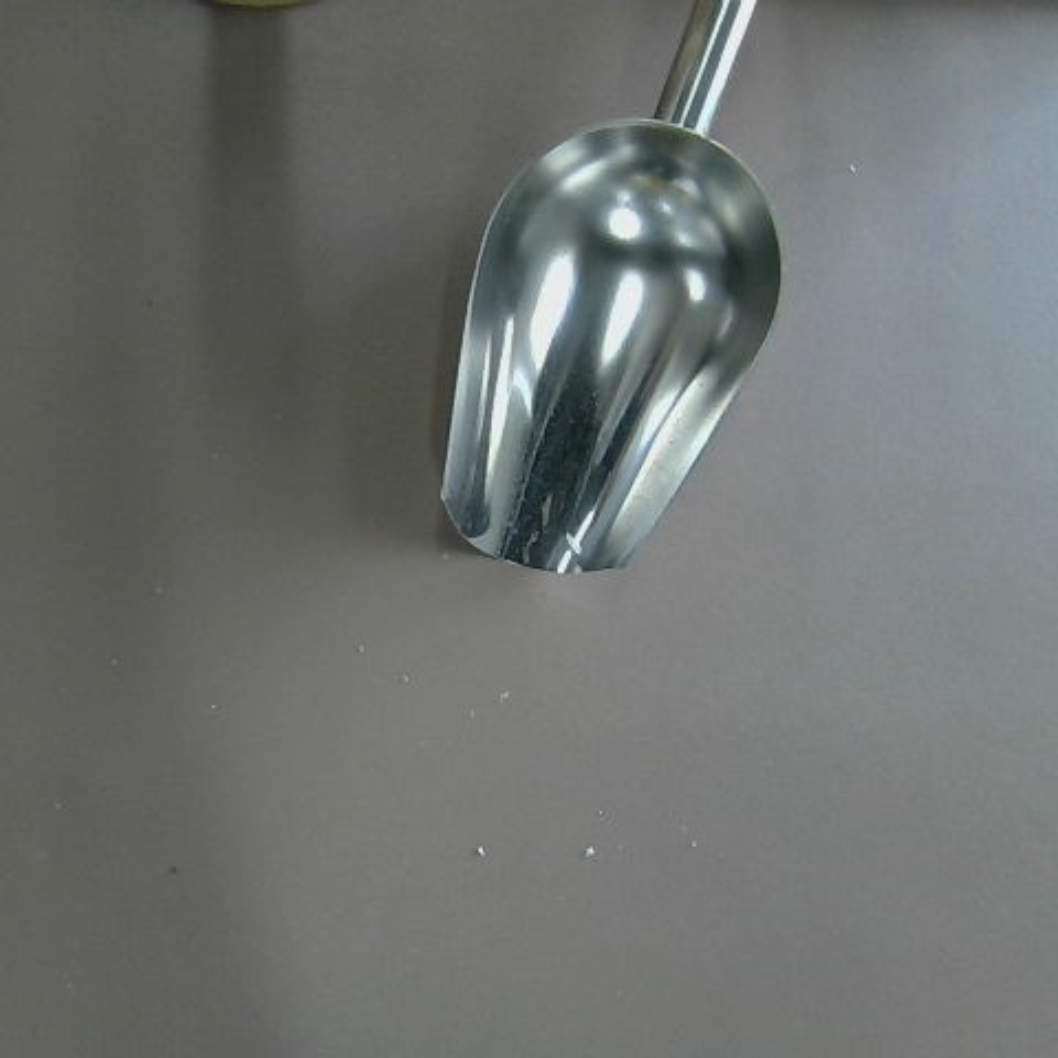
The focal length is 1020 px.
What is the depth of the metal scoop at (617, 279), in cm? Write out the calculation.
True size ~ 9.5 cm
Edge pixels: (482, 256), (775, 307)
Size in pixels = sqrt((775 - 482)**2 + (307 - 256)**2) = 297 px
Distance from the camera = focal length * true size / size in pixels = 1020 * 9.5 / 297 = 32.6 cm
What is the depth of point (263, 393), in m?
0.349
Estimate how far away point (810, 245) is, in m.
0.368
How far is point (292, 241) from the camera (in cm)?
34.9
